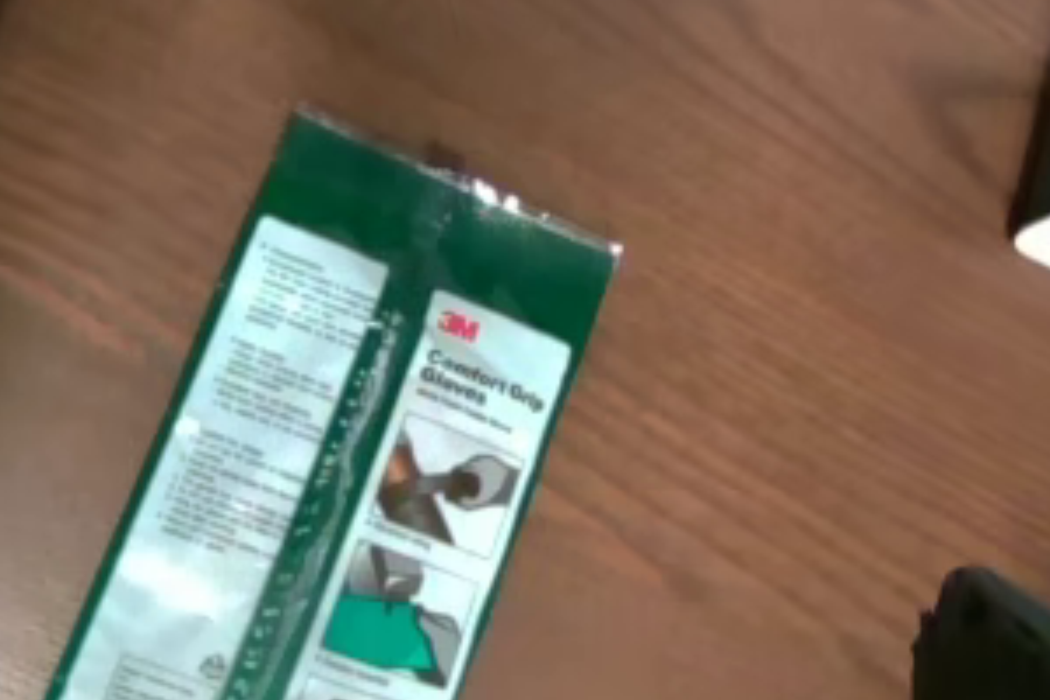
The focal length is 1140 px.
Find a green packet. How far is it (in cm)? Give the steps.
Location: (285, 614)
Edges: (141, 476), (487, 620)
Size in pixels = sqrt((487 - 141)**2 + (620 - 476)**2) = 375 px
True size ~ 13.5 cm
Depth = focal length * true size / size in pixels = 1140 * 13.5 / 375 = 41.0 cm
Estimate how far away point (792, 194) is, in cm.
48.7
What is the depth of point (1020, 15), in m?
0.533
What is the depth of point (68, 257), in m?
0.409
